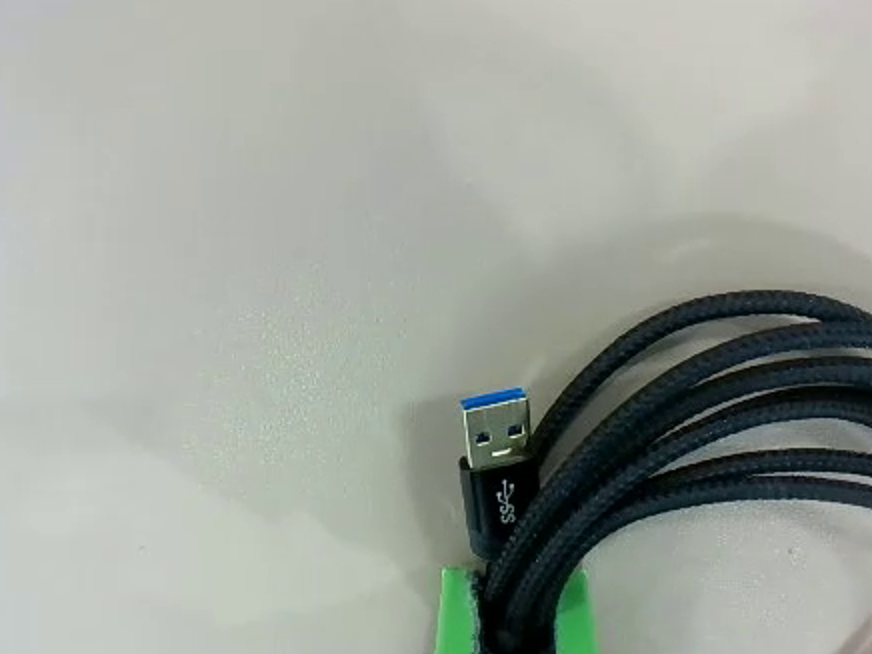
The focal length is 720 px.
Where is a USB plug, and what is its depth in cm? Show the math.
Location: (497, 467)
Edges: (488, 394), (507, 538)
Span in pixels = √((507 - 488)² + (538 - 394)²) = 145 px
Actual span ≈ 2.7 cm
Distance from the camera = focal length · actual span / span in pixels = 720 · 2.7 / 145 = 13.4 cm
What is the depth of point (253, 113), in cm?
12.1
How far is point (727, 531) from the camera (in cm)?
14.7
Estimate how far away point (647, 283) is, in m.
0.129
